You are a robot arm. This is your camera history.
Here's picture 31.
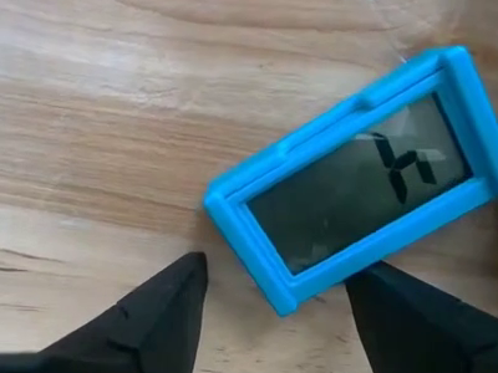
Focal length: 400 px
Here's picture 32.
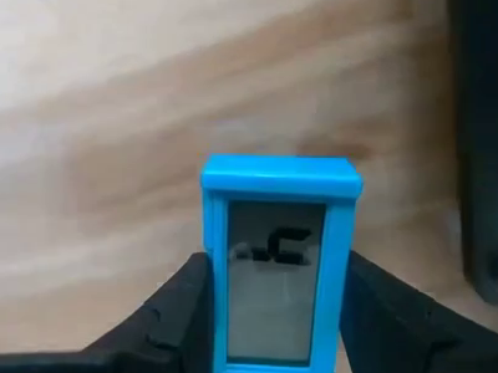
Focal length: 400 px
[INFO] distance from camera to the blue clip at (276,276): 10.1 cm
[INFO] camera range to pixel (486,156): 8.1 cm
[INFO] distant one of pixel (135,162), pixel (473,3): Pixel (135,162)
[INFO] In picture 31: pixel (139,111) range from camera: 9.4 cm
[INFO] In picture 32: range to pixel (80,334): 11.8 cm
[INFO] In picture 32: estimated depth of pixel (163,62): 9.6 cm
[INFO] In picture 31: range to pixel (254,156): 9.5 cm
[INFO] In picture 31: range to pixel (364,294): 9.4 cm
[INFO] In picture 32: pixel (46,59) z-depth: 9.4 cm
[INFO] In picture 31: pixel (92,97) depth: 9.3 cm
